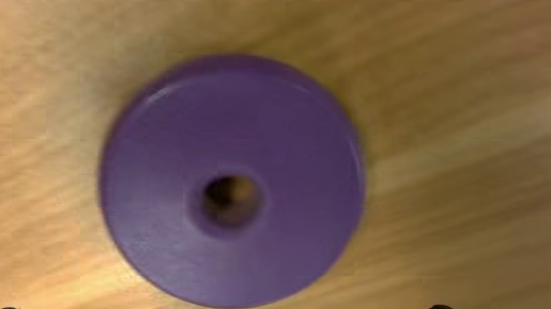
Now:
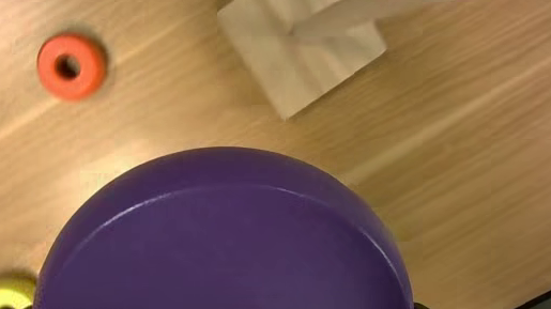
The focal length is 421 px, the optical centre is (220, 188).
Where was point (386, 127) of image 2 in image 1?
out of view
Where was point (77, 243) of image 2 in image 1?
on the gripper
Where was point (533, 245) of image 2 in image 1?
out of view
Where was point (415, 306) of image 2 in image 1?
on the gripper
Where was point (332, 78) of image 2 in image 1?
out of view
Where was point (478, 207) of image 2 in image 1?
out of view
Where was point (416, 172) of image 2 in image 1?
out of view
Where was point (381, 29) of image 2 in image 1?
out of view
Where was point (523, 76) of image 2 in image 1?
out of view
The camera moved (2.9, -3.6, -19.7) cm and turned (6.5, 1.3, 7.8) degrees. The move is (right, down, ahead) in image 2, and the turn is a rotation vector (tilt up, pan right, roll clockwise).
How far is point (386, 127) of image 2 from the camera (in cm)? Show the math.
Match in image 1: out of view, so can't triangulate
Depth ≈ 31.3 cm
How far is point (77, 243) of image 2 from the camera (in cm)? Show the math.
Match in image 1: it moves with the camera, so can't triangulate
Depth ≈ 7.2 cm
